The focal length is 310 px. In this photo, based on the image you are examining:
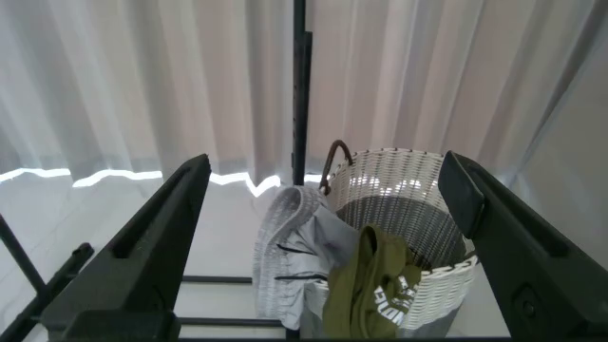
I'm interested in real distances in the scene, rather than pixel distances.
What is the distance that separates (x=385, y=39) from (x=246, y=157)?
73.8 cm

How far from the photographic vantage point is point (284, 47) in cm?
112.6

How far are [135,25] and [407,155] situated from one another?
1.036 meters

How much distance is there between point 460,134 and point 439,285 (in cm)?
100.3

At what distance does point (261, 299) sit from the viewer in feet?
1.565

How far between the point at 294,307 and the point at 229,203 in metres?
0.893

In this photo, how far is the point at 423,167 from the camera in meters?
0.806

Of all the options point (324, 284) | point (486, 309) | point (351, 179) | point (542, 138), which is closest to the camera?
point (324, 284)

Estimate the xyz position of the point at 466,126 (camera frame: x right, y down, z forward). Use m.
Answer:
(0.685, -0.191, 1.280)

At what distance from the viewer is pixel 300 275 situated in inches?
18.25

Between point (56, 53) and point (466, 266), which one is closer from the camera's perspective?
point (466, 266)

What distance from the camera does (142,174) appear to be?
1413mm

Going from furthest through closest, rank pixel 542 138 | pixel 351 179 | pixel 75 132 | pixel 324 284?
pixel 75 132
pixel 542 138
pixel 351 179
pixel 324 284

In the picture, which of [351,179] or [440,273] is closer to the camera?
[440,273]

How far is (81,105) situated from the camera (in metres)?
1.273

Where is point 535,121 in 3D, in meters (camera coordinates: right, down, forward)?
(0.922, -0.205, 1.209)

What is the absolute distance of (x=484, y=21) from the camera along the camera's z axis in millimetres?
1064

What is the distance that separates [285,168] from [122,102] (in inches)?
28.67

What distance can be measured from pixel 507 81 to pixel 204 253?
129.9 cm

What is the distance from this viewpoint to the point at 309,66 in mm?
549

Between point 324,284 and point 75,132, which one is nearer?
point 324,284

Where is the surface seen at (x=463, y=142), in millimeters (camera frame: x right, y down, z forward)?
(692, -128, 1324)

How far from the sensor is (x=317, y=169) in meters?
1.418
